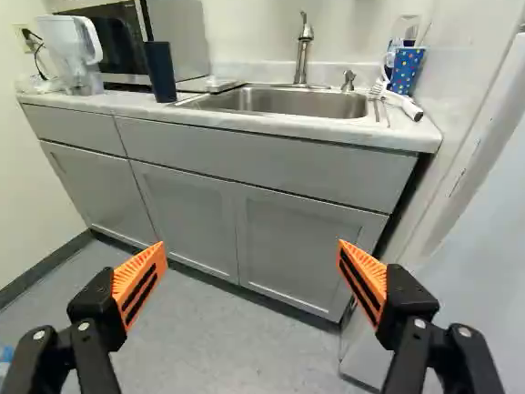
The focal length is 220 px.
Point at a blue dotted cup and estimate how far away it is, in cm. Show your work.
Location: (408, 57)
Edges: (394, 64), (416, 72)
Size in the image = sqrt((416 - 394)**2 + (72 - 64)**2) = 23 px
Actual size ~ 7.5 cm
Distance from the camera = focal length * actual size / size in the image = 220 * 7.5 / 23 = 71.7 cm
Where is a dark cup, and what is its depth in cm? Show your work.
Location: (156, 51)
Edges: (148, 73), (173, 69)
Size in the image = sqrt((173 - 148)**2 + (73 - 69)**2) = 25 px
Actual size ~ 7.5 cm
Distance from the camera = focal length * actual size / size in the image = 220 * 7.5 / 25 = 66.0 cm
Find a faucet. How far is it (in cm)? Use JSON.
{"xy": [348, 75], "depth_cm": 80.5}
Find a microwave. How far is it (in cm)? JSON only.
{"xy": [130, 16], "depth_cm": 72.7}
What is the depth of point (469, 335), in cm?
9.7
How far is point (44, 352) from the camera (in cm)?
9.2
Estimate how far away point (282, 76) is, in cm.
97.2
